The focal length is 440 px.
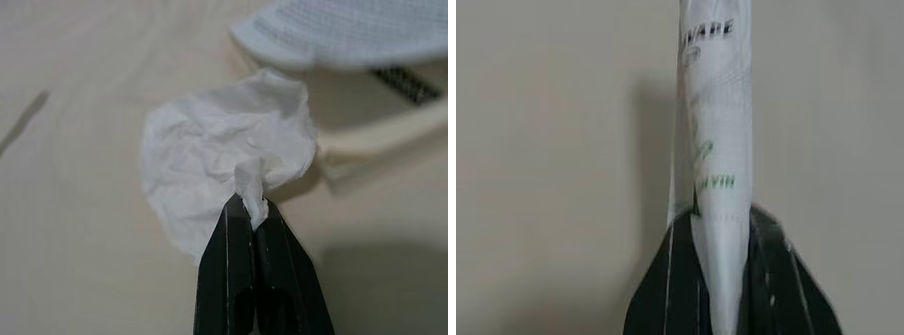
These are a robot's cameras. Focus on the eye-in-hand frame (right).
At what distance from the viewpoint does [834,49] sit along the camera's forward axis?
0.25 metres

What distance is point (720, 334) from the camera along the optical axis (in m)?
0.07

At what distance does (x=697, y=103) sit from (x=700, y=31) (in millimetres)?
23

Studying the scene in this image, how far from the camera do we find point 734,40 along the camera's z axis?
0.11 metres

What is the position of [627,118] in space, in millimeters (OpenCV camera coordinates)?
(-23, -21, 187)

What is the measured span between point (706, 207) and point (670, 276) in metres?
0.02

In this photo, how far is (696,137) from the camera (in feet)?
0.31

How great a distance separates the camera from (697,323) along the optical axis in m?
0.07

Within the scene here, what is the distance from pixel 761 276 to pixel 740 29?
0.07 meters

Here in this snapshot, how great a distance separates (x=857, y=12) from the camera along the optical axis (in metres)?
0.28

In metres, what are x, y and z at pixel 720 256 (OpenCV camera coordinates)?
(0.007, 0.016, 0.079)

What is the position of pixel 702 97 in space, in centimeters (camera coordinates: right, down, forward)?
(0.5, -1.6, 10.0)

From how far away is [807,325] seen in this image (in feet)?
0.22

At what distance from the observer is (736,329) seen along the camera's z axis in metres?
0.07

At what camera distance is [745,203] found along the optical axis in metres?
0.09
